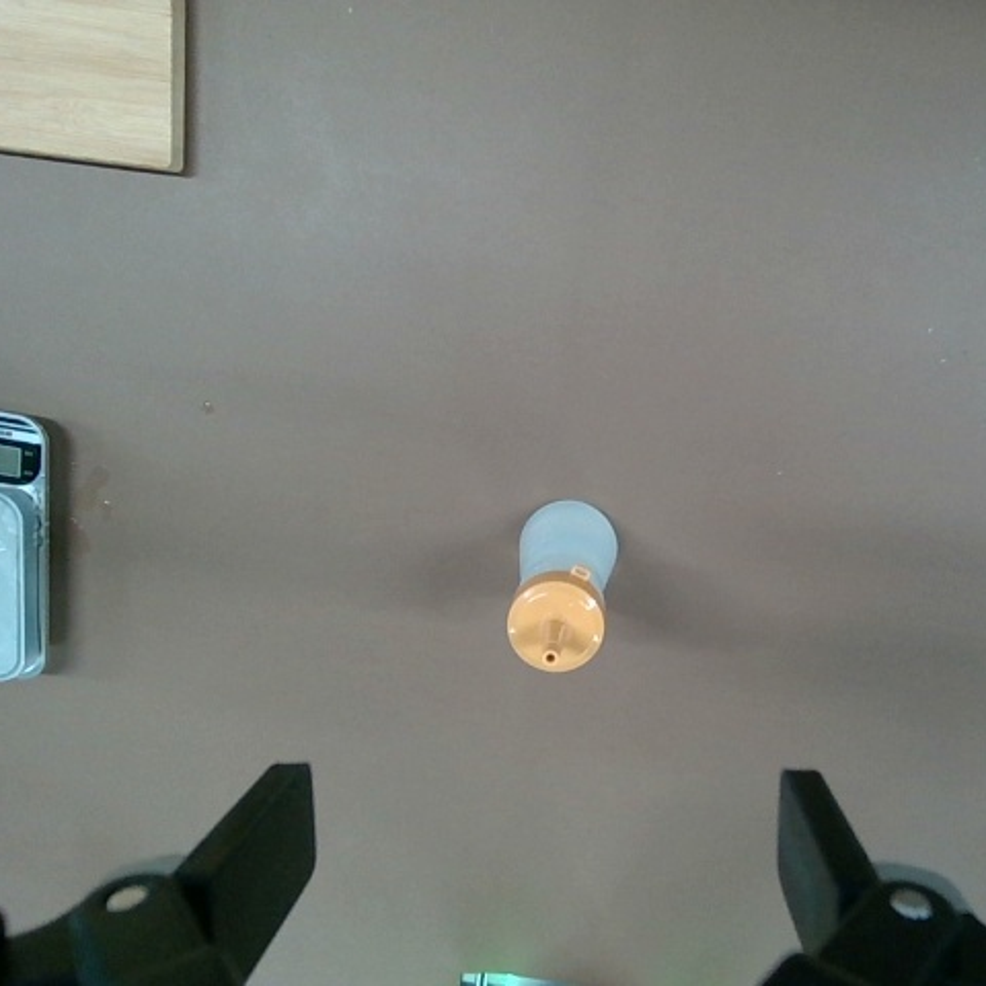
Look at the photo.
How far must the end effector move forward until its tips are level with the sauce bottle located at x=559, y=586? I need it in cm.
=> 26.3
